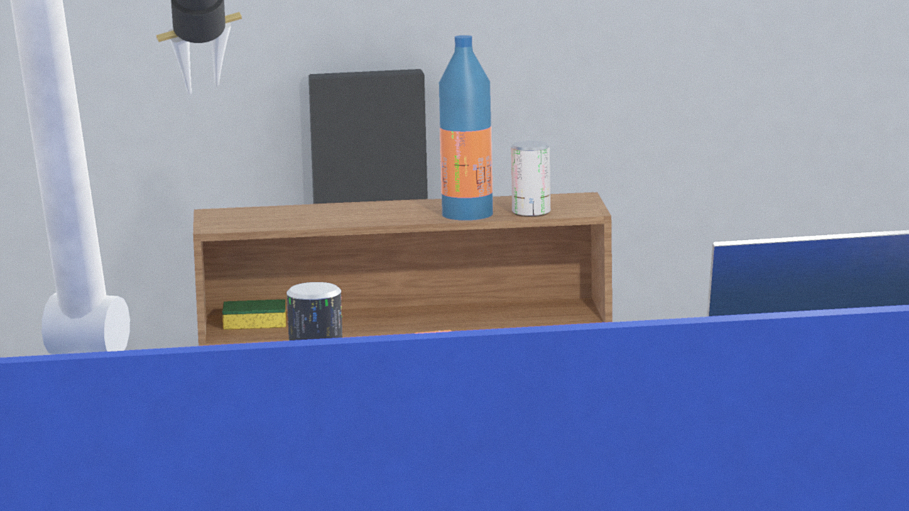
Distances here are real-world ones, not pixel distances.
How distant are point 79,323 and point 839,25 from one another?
12.334ft

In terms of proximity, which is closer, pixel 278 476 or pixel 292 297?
pixel 278 476

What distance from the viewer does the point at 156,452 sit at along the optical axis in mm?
2651

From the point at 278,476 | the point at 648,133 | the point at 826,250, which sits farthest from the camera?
the point at 648,133

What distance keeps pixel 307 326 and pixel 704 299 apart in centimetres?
358.5

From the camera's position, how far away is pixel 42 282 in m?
6.72

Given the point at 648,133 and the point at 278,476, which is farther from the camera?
the point at 648,133

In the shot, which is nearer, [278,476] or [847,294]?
[278,476]

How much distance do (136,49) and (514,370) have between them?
4054 millimetres

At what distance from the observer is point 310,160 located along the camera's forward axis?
6704 millimetres

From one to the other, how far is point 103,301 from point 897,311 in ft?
3.39

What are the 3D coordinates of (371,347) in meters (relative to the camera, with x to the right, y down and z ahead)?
(-0.079, 0.088, 2.652)

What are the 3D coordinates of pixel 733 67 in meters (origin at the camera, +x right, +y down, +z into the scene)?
(0.677, -0.455, 6.734)

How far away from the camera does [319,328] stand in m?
3.38

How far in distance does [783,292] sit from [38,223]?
12.226 feet

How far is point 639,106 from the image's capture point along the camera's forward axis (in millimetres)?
6738

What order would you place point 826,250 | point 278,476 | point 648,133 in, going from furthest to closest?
1. point 648,133
2. point 826,250
3. point 278,476

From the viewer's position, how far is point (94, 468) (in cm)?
264.8

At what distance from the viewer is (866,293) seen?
10.656ft

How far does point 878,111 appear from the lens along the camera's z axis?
22.281ft

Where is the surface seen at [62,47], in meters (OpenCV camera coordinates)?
(-0.446, -0.236, 3.160)

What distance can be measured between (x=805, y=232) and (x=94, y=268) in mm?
3802

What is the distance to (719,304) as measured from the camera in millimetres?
3223
